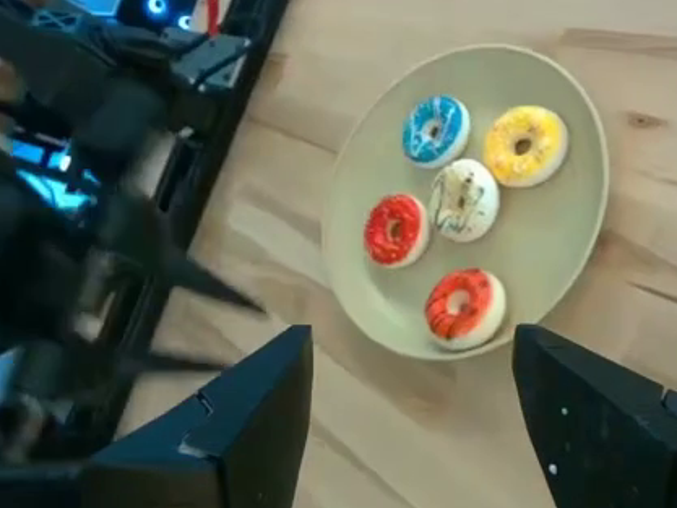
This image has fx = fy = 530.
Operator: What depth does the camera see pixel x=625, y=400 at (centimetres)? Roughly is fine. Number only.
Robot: 7
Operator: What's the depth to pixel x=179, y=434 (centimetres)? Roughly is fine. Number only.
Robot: 7
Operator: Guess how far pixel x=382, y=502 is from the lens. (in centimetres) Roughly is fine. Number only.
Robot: 34
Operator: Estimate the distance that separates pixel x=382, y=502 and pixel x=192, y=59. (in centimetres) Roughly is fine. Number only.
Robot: 43
